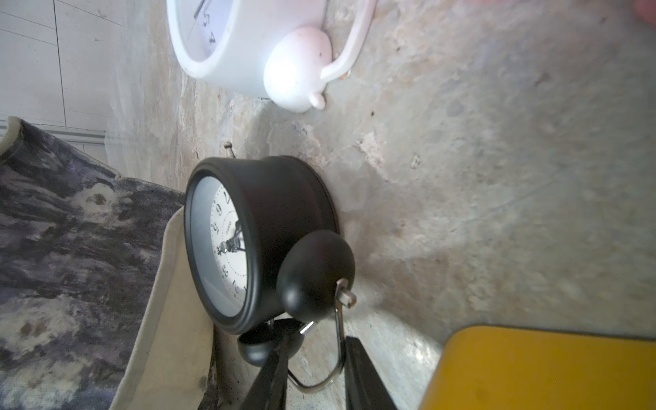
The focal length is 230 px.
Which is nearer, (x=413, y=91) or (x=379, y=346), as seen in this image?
(x=413, y=91)

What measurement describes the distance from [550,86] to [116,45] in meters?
0.579

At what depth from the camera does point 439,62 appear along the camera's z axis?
0.078m

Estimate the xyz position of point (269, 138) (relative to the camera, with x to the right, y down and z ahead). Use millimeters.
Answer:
(-32, -46, 147)

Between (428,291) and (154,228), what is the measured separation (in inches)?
8.71

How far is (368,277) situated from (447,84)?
79 millimetres

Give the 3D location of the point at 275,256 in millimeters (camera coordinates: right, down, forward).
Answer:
(-18, 16, 98)

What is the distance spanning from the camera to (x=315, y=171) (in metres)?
0.123

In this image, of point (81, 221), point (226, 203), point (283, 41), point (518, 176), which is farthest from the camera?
point (81, 221)

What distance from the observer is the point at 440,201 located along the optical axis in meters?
0.085

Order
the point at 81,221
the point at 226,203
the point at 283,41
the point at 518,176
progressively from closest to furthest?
1. the point at 518,176
2. the point at 283,41
3. the point at 226,203
4. the point at 81,221

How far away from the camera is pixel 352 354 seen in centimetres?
8.1

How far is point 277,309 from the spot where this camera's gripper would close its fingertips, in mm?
27

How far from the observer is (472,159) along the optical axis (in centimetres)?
7.6

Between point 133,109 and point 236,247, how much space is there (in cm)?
40.7

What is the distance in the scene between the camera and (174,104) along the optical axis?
0.253 m

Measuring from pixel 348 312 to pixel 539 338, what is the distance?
0.074m

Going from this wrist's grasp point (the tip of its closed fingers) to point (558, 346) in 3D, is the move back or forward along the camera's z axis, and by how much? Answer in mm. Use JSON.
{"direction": "back", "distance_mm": 31}

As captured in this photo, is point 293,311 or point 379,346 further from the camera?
point 379,346

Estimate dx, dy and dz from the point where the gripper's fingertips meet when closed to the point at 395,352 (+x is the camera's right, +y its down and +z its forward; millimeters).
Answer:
(35, 8, 10)

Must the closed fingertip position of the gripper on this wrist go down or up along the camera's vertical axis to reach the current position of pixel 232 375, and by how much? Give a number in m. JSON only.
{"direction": "down", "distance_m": 0.100}

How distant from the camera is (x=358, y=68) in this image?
0.099 meters

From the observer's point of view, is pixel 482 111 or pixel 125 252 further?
pixel 125 252

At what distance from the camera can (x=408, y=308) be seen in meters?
0.098

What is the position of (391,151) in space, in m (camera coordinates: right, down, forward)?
(0.030, -0.024, 0.094)

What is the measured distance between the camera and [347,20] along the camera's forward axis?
99 mm

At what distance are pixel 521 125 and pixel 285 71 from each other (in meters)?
0.091
